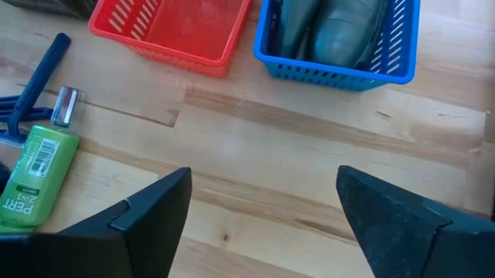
Operator: Cutting the print down the middle and keeping only the right piece, would you still have most of the green bottle at 28,198?
Robot: no
Operator: Which vertical line of a 3x3 composition grid lies closer to the green bottle at 28,198: left or right?
Robot: left
